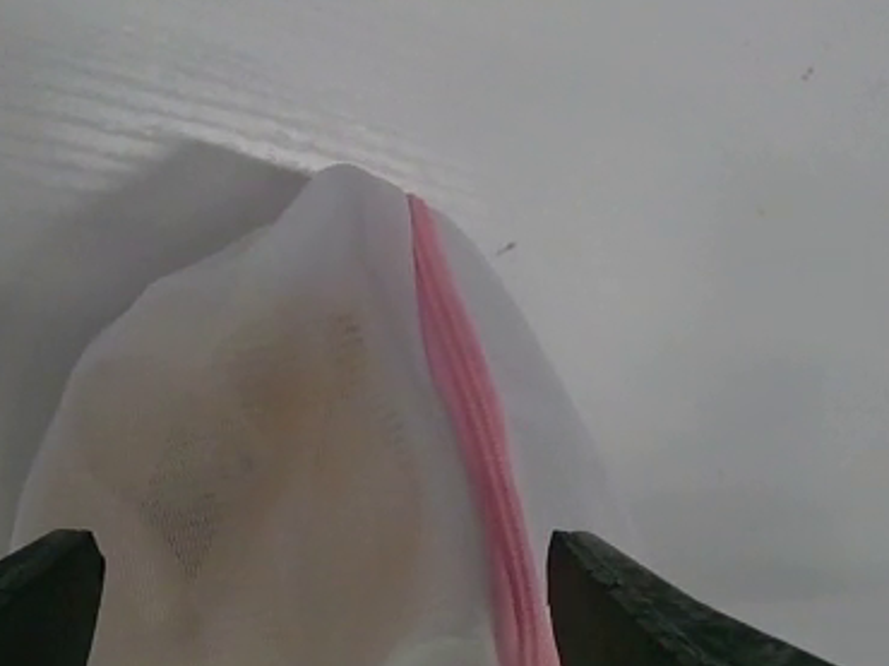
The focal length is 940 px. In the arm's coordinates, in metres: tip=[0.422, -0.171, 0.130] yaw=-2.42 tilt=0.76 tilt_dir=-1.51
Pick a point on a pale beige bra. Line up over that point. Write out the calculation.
Pale beige bra: pixel (231, 575)
Spot straight below the gripper: (128, 402)
Gap right in the image ≈ 0.020 m
Gap up in the image ≈ -0.047 m
Image right, in the arm's axes = (cos(yaw), sin(yaw)) = (cos(-2.42), sin(-2.42)) = (-0.751, -0.661)
Image up, in the arm's axes = (-sin(yaw), cos(yaw)) = (0.661, -0.751)
Move = gap right × image right + gap up × image up = 0.020 × (-0.751, -0.661) + (-0.047) × (0.661, -0.751) = (-0.046, 0.022) m
Target = tip + move = (0.422, -0.171) + (-0.046, 0.022) = (0.376, -0.149) m
Distance to move = √((-0.046)² + 0.022²) = 0.051 m
Already lined up (within 0.02 m)? 0.051 ≥ 0.02, so no
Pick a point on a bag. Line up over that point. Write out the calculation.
Bag: pixel (303, 455)
Spot straight below the gripper: (128, 402)
Gap right in the image ≈ 0.040 m
Gap up in the image ≈ -0.017 m
Image right, in the arm's axes = (cos(yaw), sin(yaw)) = (cos(-2.42), sin(-2.42)) = (-0.751, -0.661)
Image up, in the arm's axes = (-sin(yaw), cos(yaw)) = (0.661, -0.751)
Move = gap right × image right + gap up × image up = 0.040 × (-0.751, -0.661) + (-0.017) × (0.661, -0.751) = (-0.041, -0.014) m
Target = tip + move = (0.422, -0.171) + (-0.041, -0.014) = (0.381, -0.185) m
Distance to move = √((-0.041)² + (-0.014)²) = 0.043 m
Already lined up (within 0.02 m)? 0.043 ≥ 0.02, so no
